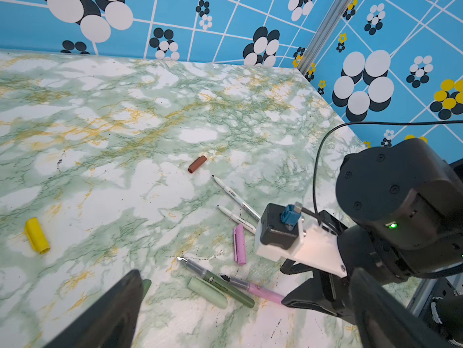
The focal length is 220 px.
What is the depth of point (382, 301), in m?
0.075
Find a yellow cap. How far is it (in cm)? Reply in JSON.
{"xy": [36, 235], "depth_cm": 25.7}
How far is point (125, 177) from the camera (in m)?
0.347
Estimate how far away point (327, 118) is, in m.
0.738
